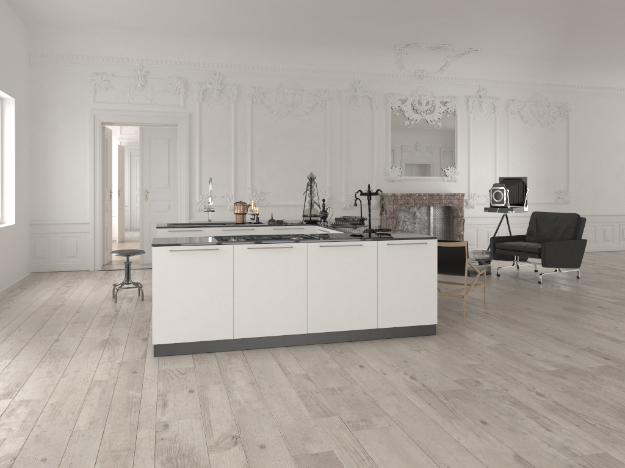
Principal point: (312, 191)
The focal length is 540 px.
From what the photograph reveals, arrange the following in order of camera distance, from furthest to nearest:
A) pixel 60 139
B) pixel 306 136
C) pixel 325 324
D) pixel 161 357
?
pixel 306 136 → pixel 60 139 → pixel 325 324 → pixel 161 357

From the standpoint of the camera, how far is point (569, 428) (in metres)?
2.97

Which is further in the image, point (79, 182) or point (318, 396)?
point (79, 182)

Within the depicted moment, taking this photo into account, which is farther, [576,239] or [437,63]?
[437,63]

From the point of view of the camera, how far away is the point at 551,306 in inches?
237

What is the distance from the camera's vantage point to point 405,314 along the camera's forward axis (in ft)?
15.6

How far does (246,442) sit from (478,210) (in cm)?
861

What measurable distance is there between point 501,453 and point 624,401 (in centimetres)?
118

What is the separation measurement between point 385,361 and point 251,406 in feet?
4.10

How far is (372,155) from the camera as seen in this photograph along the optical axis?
9988 mm

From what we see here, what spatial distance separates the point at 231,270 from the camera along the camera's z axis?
436cm

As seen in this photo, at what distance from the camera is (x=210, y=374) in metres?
3.82

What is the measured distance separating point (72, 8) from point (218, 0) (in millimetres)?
2091

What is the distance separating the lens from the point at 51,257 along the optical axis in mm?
8555

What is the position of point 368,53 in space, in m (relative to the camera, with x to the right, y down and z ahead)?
(1.00, -2.48, 9.70)

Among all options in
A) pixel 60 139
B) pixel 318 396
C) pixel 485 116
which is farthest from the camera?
pixel 485 116

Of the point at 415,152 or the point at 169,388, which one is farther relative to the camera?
the point at 415,152

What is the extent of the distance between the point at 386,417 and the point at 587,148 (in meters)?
9.97

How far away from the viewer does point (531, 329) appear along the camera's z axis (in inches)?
199

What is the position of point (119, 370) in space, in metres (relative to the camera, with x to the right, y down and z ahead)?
(-1.39, 1.30, 3.90)

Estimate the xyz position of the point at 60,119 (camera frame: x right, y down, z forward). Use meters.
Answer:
(-4.01, -1.14, 8.60)

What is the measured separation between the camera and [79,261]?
8.67 metres

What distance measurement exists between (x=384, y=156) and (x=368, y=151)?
1.04 feet
